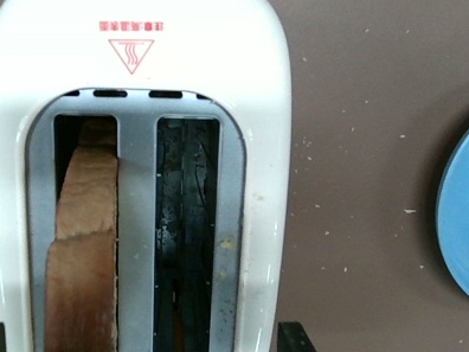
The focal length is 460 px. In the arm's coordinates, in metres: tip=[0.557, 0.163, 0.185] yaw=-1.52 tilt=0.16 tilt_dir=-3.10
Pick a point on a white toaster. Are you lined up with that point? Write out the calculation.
White toaster: pixel (137, 55)
Going straight down, the gripper lands at: (148, 281)
Gap right in the picture ≈ 0.000 m
Gap up in the picture ≈ 0.096 m
Picture right, in the arm's axes = (cos(yaw), sin(yaw)) = (cos(-1.52), sin(-1.52)) = (0.051, -0.999)
Picture up, in the arm's axes = (-sin(yaw), cos(yaw)) = (0.999, 0.051)
Move = gap right * picture right + gap up * picture up = 0.000 * (0.051, -0.999) + 0.096 * (0.999, 0.051) = (0.096, 0.005) m
New position = tip + move = (0.557, 0.163) + (0.096, 0.005) = (0.653, 0.168) m
Length of the move = sqrt(0.096^2 + 0.005^2) = 0.096 m
Lined up (within 0.02 m)? 0.096 >= 0.02, so no
